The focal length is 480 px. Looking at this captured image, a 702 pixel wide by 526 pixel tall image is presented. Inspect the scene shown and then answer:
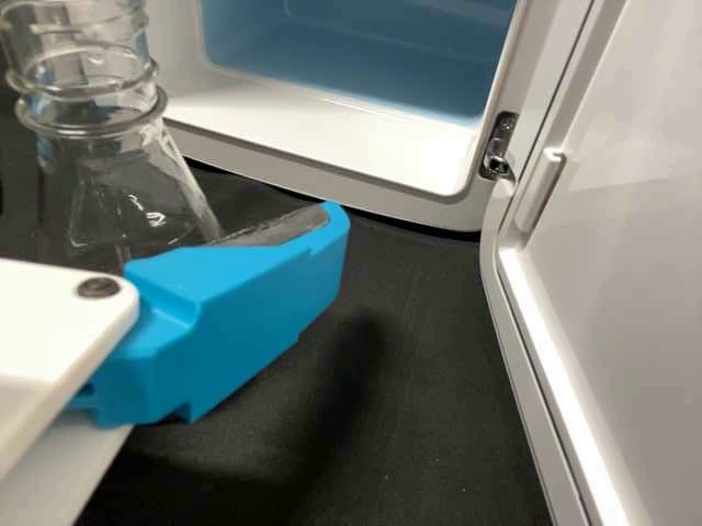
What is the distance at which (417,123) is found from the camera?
31.5 centimetres

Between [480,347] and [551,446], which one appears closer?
[551,446]

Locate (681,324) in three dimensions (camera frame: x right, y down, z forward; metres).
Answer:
(0.082, 0.015, 0.118)

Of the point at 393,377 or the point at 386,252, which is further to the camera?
the point at 386,252

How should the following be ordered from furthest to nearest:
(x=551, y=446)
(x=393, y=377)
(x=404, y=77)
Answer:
(x=404, y=77)
(x=393, y=377)
(x=551, y=446)

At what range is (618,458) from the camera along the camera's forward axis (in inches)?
5.45

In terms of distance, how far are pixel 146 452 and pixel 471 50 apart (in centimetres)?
37.8

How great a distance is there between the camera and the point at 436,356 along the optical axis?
0.685 ft

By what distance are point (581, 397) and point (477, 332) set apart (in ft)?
0.219

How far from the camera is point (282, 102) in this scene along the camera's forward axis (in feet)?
1.056

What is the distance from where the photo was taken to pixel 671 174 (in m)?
0.125

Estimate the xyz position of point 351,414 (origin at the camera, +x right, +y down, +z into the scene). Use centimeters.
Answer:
(0.2, 5.8, 18.5)

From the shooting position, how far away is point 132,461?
166 mm

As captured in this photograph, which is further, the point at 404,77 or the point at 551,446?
the point at 404,77

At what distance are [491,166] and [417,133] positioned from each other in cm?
9.2

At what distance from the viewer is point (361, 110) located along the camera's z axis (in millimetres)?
324

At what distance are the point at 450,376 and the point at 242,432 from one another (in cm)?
8.7

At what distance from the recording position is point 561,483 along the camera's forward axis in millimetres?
154

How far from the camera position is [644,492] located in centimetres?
12.7

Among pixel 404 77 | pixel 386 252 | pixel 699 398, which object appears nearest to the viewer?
pixel 699 398

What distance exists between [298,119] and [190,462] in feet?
0.703

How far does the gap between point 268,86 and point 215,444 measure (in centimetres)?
25.3

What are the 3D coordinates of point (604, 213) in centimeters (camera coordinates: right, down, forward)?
(8.2, -1.6, 15.3)
